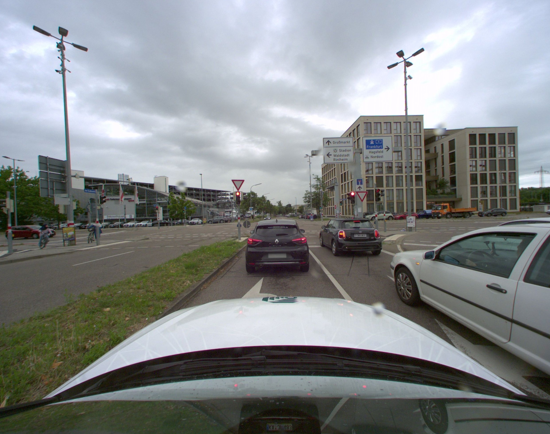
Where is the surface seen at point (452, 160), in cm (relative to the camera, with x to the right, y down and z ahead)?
(5207, -1629, 6224)

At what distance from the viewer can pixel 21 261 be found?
8932mm

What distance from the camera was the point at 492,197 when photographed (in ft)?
187

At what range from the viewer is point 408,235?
14.6 metres

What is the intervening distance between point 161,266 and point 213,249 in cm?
278

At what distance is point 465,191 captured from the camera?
58043 millimetres

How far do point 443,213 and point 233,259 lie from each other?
42.4 meters

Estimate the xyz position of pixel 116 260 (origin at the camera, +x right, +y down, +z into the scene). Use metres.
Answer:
(-5.94, 1.63, 8.09)

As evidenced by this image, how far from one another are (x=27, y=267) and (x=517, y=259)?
41.2 feet

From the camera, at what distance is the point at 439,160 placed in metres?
66.2

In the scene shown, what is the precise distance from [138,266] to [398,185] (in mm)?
64641

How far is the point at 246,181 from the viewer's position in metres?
14.0

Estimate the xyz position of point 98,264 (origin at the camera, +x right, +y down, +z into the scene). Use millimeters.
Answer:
(-6216, 1644, 7593)

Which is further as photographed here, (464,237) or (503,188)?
(503,188)

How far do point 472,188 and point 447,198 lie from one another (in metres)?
6.20

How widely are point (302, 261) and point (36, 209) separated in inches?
2356

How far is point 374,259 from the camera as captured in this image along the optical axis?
23.5 feet

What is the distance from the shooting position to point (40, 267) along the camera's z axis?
741 centimetres

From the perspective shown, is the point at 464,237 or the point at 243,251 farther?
the point at 243,251

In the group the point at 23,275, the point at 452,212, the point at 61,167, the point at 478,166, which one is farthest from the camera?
the point at 478,166

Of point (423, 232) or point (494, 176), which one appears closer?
point (423, 232)

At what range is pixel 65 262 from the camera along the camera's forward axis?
8.25 m

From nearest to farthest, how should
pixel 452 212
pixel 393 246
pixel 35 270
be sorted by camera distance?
pixel 35 270, pixel 393 246, pixel 452 212
